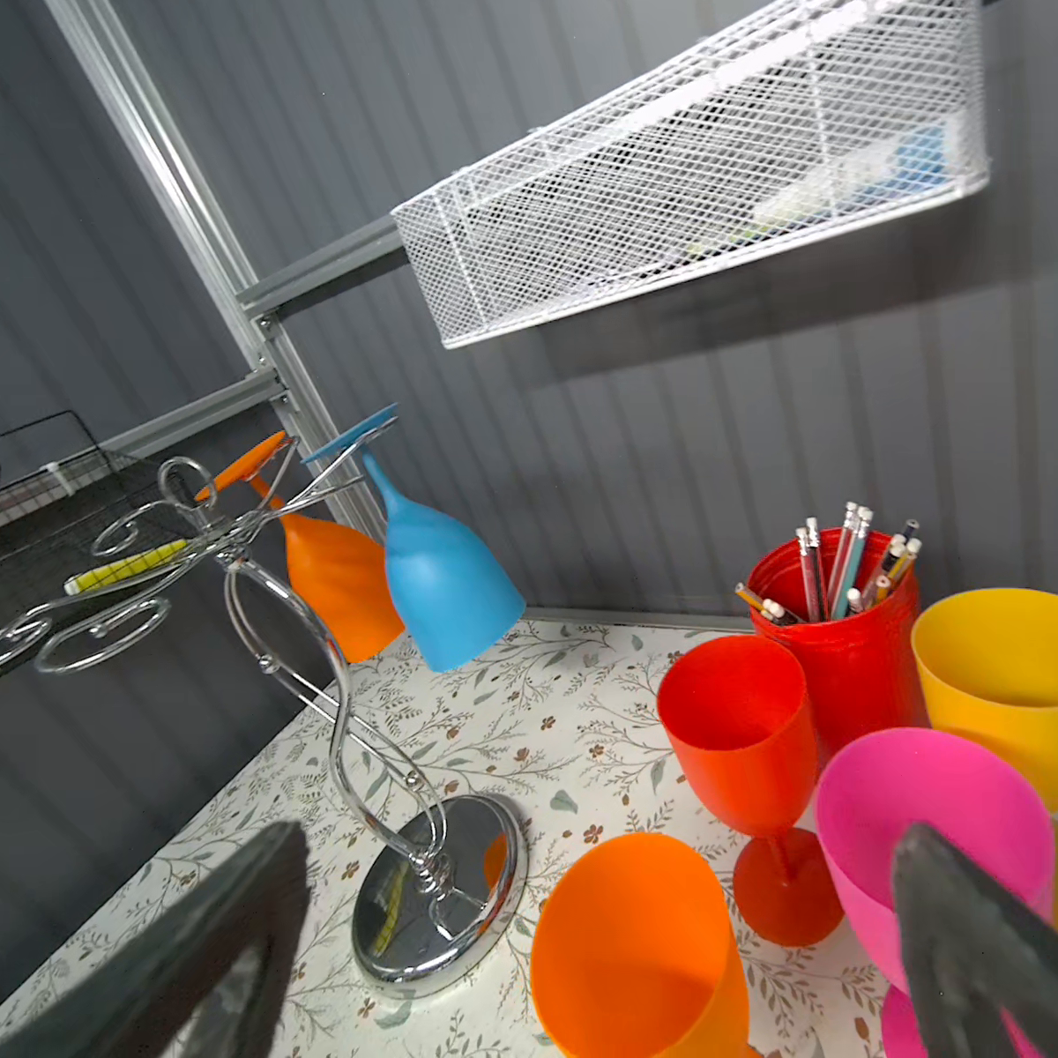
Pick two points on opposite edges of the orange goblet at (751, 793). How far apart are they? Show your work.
True span ≈ 18.5 cm
Edge pixels: (721, 638), (780, 944)
Span in the image = √((780 − 721)² + (944 − 638)²) = 312 px
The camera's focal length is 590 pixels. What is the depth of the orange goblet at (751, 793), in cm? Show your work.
Distance = focal length × true span ÷ span in the image = 590 × 18.5 ÷ 312 = 35.0 cm
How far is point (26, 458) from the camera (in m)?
0.612
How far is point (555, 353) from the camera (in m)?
0.613
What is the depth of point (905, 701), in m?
0.391
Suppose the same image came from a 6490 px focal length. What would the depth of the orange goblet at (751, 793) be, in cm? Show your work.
Distance = focal length × true span ÷ span in the image = 6490 × 18.5 ÷ 312 = 384.8 cm
